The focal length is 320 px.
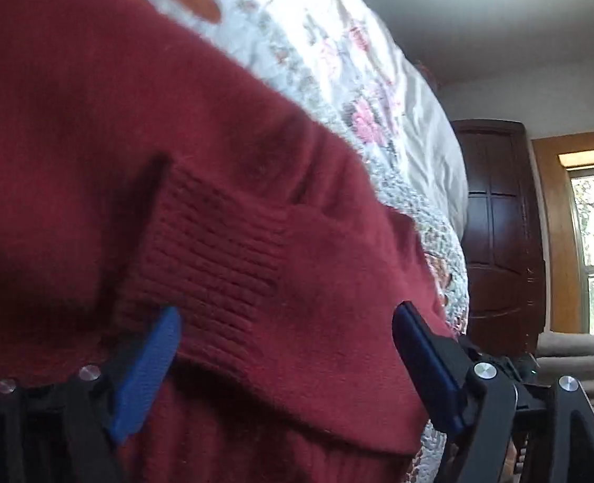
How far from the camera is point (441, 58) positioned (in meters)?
1.599

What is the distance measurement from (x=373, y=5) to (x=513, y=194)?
1.195 m

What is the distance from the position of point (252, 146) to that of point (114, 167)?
2.98 inches

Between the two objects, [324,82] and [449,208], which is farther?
[449,208]

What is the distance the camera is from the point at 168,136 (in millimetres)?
123

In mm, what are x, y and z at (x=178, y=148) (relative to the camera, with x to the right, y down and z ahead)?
(-50, -39, 126)

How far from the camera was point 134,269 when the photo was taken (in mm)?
110

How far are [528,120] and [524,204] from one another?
57.0cm

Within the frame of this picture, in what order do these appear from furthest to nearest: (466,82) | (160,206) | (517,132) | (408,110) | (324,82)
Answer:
(466,82) > (517,132) > (408,110) > (324,82) > (160,206)

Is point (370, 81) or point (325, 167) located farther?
point (370, 81)

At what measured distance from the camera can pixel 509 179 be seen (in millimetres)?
1250

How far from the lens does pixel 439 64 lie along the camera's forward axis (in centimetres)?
164.7

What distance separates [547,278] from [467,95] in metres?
1.209

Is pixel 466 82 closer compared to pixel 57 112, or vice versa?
pixel 57 112

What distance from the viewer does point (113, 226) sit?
0.108 m

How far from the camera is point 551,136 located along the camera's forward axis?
1235 millimetres

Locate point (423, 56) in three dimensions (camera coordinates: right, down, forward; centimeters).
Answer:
(78.0, -110.0, 162.5)

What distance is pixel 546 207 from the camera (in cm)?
115.8

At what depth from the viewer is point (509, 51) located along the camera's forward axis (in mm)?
1382

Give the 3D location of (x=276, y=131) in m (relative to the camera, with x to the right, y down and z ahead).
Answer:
(-0.011, -0.061, 0.172)

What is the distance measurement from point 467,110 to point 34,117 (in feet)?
6.615

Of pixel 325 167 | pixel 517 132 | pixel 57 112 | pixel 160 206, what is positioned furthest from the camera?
pixel 517 132

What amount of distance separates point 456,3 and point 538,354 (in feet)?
5.517
